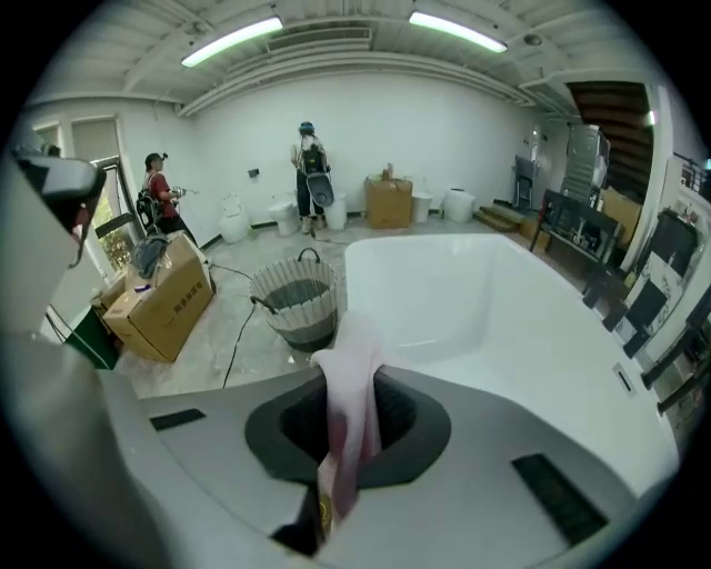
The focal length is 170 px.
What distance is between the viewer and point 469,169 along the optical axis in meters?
2.465

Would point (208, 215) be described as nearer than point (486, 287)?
No

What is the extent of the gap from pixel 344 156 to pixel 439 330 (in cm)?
289.4

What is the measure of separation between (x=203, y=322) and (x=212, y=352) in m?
0.378

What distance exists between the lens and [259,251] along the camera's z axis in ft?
6.805

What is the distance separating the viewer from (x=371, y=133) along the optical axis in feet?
7.172

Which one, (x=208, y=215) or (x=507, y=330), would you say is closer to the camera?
(x=507, y=330)

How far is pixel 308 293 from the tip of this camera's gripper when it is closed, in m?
0.906

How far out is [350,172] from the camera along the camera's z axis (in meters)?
2.557

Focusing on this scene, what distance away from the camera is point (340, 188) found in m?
2.712

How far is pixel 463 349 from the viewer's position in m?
0.689

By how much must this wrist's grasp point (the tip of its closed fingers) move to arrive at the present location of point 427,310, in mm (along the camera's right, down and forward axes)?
(320, 72, 579)

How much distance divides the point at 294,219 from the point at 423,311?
8.221 ft

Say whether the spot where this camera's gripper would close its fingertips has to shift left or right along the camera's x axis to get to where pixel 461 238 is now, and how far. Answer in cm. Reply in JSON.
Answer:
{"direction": "right", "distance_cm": 45.9}

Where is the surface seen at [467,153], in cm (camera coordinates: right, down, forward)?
(207.0, -234.3, 230.0)

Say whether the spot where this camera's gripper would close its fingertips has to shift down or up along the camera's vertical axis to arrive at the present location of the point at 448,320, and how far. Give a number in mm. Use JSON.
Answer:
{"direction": "down", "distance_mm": 124}

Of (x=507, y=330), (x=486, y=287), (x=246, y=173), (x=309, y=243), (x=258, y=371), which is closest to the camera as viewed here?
(x=507, y=330)

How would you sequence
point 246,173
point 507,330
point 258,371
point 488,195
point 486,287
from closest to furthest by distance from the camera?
point 507,330, point 486,287, point 258,371, point 246,173, point 488,195

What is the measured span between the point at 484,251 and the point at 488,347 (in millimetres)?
439

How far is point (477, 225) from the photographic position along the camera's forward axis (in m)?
2.477

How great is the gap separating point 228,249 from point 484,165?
4878 mm

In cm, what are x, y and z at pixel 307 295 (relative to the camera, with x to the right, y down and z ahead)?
(-27.9, 8.0, 97.6)

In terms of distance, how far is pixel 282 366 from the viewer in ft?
2.664

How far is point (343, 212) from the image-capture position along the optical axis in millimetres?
2362

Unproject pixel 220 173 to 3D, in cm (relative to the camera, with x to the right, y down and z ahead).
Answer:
(-246.3, -198.7, 229.9)

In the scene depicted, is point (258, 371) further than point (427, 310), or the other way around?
point (258, 371)

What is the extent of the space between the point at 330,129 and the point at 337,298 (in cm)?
285.8
